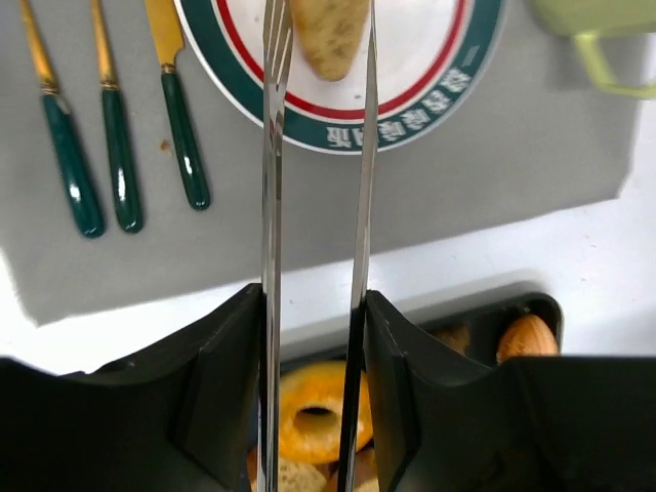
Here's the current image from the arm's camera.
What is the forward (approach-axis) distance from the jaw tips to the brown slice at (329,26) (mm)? Counting only the direction the gripper points, the brown slice at (329,26) is ahead of the jaw tips by 153 millimetres.
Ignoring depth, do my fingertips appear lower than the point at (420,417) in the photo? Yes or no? No.
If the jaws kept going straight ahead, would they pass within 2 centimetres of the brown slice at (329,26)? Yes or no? No
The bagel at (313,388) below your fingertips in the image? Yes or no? Yes.
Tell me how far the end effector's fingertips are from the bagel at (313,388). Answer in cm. From the fingertips, the distance to the bagel at (313,388) comes to 16.6 centimetres.
